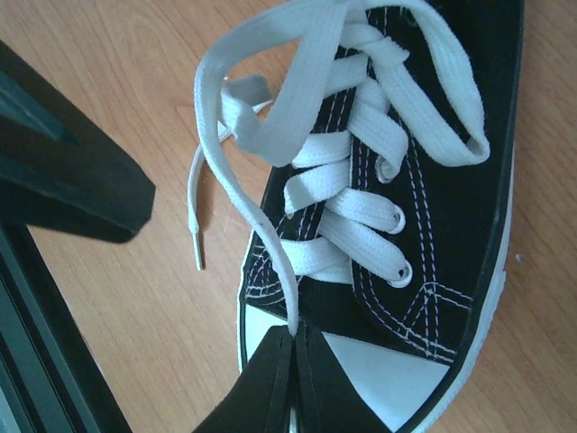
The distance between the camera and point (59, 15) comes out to 0.205 metres.
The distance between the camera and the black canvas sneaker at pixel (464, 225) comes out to 0.113 metres.
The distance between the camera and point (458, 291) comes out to 0.112 metres.
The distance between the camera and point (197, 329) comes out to 0.177 metres.
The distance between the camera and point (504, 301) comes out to 0.135 metres.
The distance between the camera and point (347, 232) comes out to 0.105 metres.
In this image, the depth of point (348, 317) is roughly 0.111 metres.
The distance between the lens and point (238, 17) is 0.170 metres.
